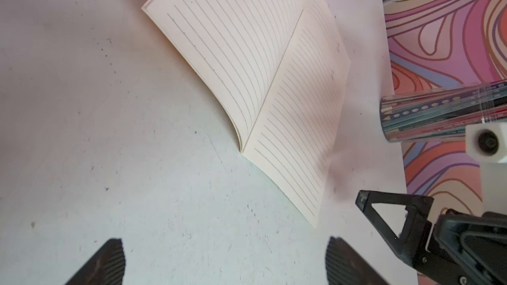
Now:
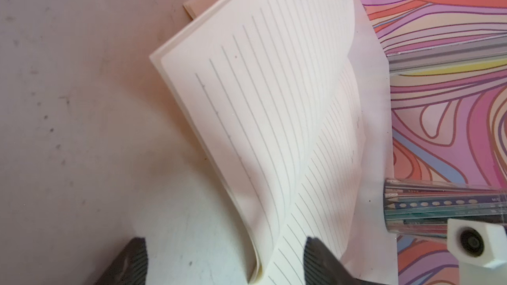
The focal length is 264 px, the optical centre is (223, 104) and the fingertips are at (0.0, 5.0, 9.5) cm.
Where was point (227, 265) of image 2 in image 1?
[222, 138]
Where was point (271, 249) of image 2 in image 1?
[249, 129]
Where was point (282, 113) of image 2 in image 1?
[243, 34]
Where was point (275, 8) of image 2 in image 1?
out of view
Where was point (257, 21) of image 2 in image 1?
out of view
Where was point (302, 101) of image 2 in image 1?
[257, 27]
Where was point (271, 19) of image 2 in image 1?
out of view
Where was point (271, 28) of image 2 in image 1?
out of view
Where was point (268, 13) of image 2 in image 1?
out of view
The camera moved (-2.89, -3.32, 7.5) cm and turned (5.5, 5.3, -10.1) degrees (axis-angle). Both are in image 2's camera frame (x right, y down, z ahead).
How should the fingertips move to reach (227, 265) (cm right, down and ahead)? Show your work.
In image 1: (222, 138)
Lens distortion: small
Corrected for the turn = (222, 138) rotated by (-5.5, -5.3, 10.1) degrees = (189, 161)
Parallax in y = 161 − 265 = -104 px
Pixels from centre = 161 − 104 = 57 px
Depth = (focal length × move down − pixels from centre × move ahead) / parallax = (264 × (-3.32) − 57 × 7.5) / (-104) = (-876.48 − 427.5) / (-104) = -1303.98 / (-104) = 12.5 cm
Right of the camera ≈ 0.2 cm
Down from the camera ≈ 7.2 cm
Offset = (right, down, depth) − fingertips = (0.2, 7.2, 12.5) − (0.0, 5.0, 9.5) = (0.2, 2.2, 3.0) cm
Between the fingers? no
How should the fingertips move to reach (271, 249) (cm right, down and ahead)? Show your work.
In image 1: (249, 129)
Lens distortion: small
Corrected for the turn = (249, 129) rotated by (-5.5, -5.3, 10.1) degrees = (218, 157)
Parallax in y = 157 − 249 = -92 px
Pixels from centre = 157 − 104 = 53 px
Depth = (focal length × move down − pixels from centre × move ahead) / parallax = (264 × (-3.32) − 53 × 7.5) / (-92) = (-876.48 − 397.5) / (-92) = -1273.98 / (-92) = 13.8 cm
Right of the camera ≈ 2.5 cm
Down from the camera ≈ 7.1 cm
Offset = (right, down, depth) − fingertips = (2.5, 7.1, 13.8) − (0.0, 5.0, 9.5) = (2.5, 2.1, 4.3) cm
Between the fingers? no
